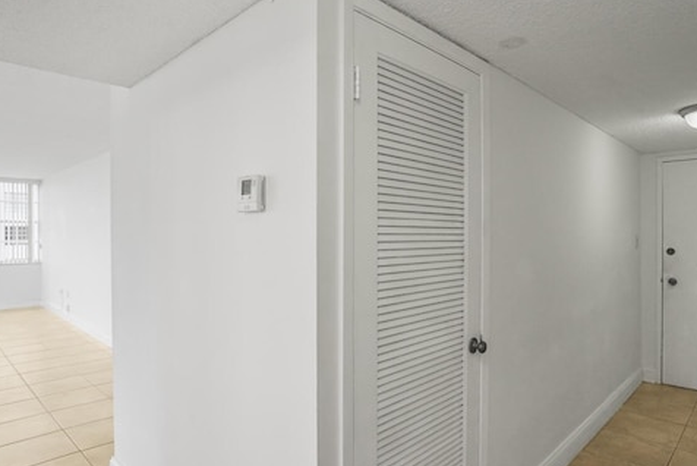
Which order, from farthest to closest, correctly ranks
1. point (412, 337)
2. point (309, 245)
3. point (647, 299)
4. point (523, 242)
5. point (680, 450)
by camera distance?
point (647, 299) > point (680, 450) > point (523, 242) > point (412, 337) > point (309, 245)

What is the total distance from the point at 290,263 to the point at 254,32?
2.70ft

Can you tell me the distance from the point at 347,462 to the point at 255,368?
44cm

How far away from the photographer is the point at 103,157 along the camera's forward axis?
18.2 feet

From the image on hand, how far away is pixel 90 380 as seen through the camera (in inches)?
163

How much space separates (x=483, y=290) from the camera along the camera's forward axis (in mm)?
1951

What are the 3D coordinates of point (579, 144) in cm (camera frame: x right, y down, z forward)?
(157, -60, 285)

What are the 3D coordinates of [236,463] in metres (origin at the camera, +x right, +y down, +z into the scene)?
(-0.41, 0.85, 1.54)

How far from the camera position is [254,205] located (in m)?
1.42

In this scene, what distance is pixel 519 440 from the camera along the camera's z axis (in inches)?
85.7

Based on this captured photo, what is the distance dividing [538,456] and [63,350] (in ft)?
17.6

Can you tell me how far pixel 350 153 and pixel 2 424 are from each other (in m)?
3.67

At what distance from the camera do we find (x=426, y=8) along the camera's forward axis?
152 centimetres

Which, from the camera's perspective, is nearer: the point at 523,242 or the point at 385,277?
the point at 385,277

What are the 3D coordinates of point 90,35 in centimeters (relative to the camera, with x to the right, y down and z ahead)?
(-103, -79, 173)

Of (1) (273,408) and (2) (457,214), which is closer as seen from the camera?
(1) (273,408)

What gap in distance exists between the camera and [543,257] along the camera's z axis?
2.43 metres

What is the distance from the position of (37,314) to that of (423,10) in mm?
8430

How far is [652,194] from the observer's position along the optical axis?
13.3 ft

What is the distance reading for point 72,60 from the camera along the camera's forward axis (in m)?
1.97

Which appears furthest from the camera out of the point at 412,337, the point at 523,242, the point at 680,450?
the point at 680,450

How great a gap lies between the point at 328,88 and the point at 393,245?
567 millimetres
